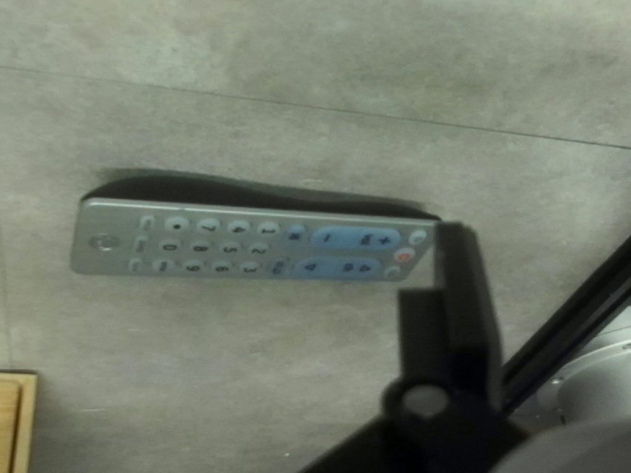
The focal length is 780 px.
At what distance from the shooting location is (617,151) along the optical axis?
0.342m

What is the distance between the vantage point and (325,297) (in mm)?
421

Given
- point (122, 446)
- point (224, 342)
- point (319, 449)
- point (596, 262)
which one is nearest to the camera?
point (596, 262)

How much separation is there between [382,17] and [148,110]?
0.093m

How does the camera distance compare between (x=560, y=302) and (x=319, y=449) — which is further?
(x=319, y=449)

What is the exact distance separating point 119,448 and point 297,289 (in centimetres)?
22.8

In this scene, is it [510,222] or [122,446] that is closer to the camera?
[510,222]

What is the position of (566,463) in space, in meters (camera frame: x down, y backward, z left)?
(0.023, -0.079, -0.026)

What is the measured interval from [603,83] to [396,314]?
18.9cm

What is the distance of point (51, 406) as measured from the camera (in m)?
0.495

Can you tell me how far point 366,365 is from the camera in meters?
0.496

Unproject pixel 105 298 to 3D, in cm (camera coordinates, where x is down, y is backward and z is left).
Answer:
(3.0, -40.2, 10.2)

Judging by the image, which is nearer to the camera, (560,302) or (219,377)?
(560,302)

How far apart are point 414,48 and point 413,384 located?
194 mm

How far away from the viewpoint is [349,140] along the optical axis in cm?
32.1

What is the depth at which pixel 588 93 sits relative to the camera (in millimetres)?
309

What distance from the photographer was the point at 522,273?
1.382 ft

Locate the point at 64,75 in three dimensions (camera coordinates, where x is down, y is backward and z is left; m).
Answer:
(-0.055, -0.281, 0.084)

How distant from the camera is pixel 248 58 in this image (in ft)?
0.924

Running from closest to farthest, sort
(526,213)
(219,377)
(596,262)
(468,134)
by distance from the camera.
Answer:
(468,134), (526,213), (596,262), (219,377)

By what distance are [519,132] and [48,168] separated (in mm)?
189

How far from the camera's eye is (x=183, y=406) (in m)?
0.517

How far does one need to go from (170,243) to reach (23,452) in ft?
0.587
